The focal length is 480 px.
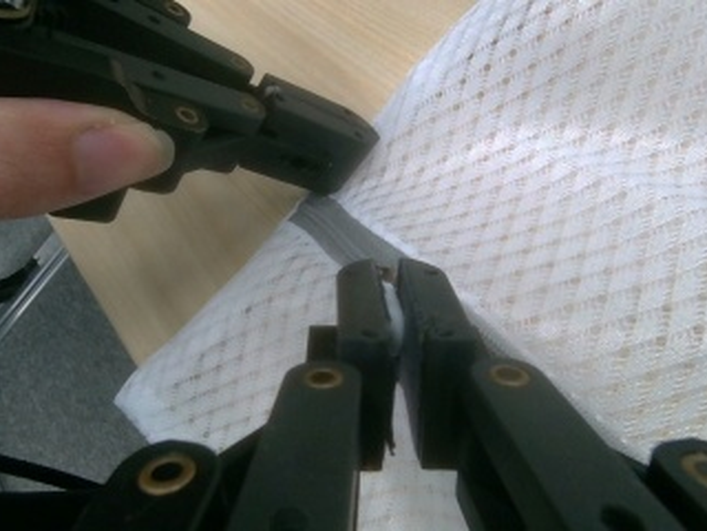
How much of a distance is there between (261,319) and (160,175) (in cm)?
6.5

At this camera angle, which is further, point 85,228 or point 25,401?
point 25,401

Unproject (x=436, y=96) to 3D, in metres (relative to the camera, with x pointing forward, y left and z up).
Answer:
(0.153, -0.026, 0.054)

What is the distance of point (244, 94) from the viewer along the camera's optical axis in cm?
12.2

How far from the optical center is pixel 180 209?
0.19 metres

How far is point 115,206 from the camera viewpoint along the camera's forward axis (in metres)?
0.12

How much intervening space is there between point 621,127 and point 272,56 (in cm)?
12.5

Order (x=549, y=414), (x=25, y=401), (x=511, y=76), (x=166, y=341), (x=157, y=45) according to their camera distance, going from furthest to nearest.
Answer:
(x=25, y=401) > (x=166, y=341) > (x=511, y=76) > (x=157, y=45) > (x=549, y=414)

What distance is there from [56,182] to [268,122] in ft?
0.18

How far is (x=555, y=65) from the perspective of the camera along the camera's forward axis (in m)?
0.14

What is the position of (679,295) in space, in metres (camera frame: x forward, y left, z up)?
(0.120, -0.080, -0.007)

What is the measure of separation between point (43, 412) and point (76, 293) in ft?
0.88

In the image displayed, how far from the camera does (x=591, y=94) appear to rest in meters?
0.14

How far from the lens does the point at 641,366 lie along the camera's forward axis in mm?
119

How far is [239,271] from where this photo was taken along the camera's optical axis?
167 mm

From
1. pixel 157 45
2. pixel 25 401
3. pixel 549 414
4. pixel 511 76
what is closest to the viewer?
pixel 549 414

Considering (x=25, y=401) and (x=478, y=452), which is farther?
(x=25, y=401)

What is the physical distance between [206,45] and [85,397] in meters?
1.06

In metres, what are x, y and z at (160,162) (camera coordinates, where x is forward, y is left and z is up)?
(0.101, 0.041, 0.022)

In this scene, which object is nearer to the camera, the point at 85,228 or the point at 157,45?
the point at 157,45

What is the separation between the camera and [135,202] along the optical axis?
0.20 metres

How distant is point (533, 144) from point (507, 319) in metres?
0.05

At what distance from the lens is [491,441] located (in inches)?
2.48
